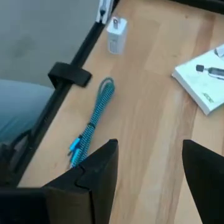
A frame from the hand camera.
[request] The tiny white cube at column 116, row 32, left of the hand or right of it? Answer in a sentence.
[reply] In the photo, the tiny white cube at column 116, row 32 is found to the left of the gripper.
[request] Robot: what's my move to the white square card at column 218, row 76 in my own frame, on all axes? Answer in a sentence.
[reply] Expressed in the hand's own frame, the displacement to the white square card at column 218, row 76 is 120 mm to the right, 2 mm up and 204 mm forward.
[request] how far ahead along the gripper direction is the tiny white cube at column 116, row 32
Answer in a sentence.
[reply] The gripper's remaining advance to be level with the tiny white cube at column 116, row 32 is 216 mm.
